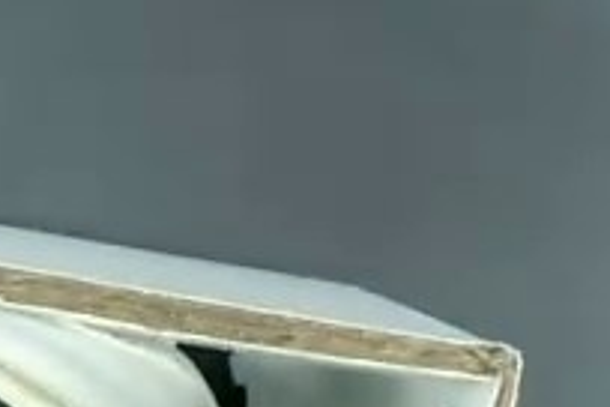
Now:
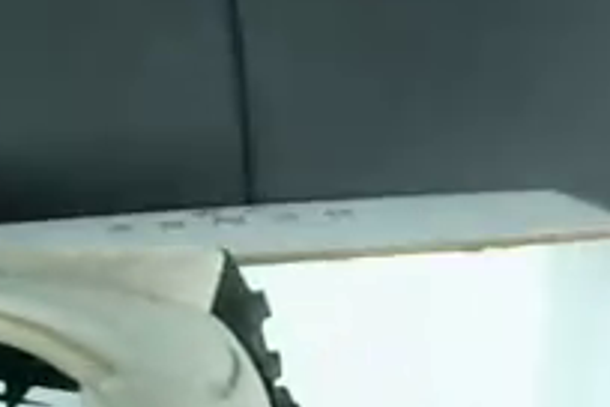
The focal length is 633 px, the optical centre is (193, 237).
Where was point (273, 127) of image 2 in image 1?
out of view
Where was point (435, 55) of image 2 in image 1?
[164, 3]
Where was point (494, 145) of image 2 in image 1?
[244, 177]
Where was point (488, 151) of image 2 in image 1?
[230, 185]
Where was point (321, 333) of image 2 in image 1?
out of view
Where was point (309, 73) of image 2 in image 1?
out of view
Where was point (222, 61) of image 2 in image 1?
out of view
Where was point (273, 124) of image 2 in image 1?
out of view
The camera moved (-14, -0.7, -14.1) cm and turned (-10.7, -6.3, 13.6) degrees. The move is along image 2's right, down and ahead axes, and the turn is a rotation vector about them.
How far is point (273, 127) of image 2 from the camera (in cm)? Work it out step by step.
Same point in image 1: out of view, so can't triangulate
Depth: about 32.9 cm
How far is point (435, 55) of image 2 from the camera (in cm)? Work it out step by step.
Same point in image 1: (164, 3)
Lens distortion: too large to triangulate
Depth: about 31.3 cm
